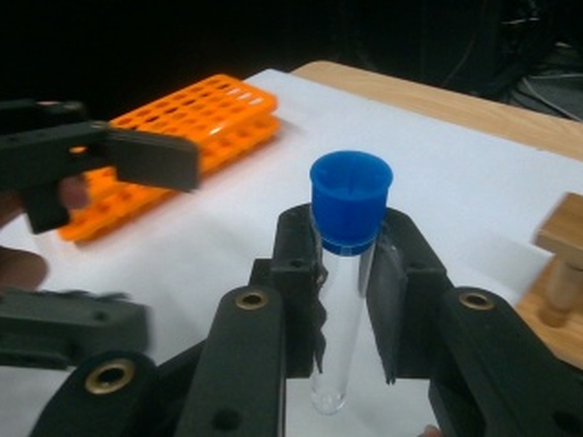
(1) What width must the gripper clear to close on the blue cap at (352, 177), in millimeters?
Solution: I'd put it at 12 mm.
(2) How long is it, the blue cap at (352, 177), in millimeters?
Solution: Somewhere around 18 mm.
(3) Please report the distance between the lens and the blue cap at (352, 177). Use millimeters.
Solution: Around 69 mm.
